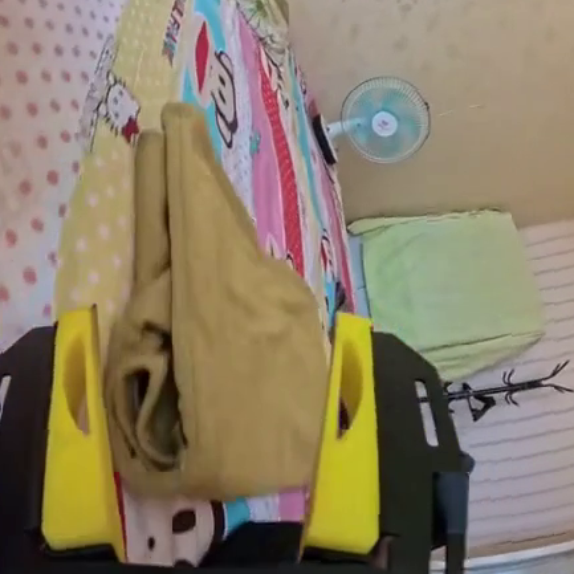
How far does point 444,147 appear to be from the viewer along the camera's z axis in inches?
71.87

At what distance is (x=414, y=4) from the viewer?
44.65 inches

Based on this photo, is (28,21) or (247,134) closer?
(28,21)

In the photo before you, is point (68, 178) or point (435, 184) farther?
point (435, 184)

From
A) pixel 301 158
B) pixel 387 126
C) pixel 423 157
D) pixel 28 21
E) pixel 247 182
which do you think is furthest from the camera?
pixel 423 157

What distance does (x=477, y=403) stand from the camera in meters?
2.063

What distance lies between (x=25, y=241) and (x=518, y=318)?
2419 millimetres

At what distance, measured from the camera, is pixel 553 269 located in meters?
2.336

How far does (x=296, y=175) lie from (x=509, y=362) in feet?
6.704

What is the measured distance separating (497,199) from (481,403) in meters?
1.257

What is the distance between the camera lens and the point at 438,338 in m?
2.030

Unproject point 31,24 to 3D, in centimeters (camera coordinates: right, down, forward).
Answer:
(-13.5, -15.4, 14.9)

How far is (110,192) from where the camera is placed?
202 mm

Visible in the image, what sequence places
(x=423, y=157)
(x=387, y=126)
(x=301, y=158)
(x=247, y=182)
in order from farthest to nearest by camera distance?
(x=423, y=157) > (x=387, y=126) > (x=301, y=158) > (x=247, y=182)

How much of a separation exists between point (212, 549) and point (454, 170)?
219.6 cm

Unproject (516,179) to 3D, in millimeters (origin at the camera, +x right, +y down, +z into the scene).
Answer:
(1411, -657, 2043)

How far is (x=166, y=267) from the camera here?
208 millimetres

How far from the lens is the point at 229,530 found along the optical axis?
247 millimetres

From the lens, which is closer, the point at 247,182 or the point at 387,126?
the point at 247,182

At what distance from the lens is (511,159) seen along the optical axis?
1.893 metres

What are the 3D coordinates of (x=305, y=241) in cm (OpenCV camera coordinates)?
(3.8, -9.0, 74.6)

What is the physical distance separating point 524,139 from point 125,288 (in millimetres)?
2226

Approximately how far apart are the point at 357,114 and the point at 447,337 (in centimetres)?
130.0
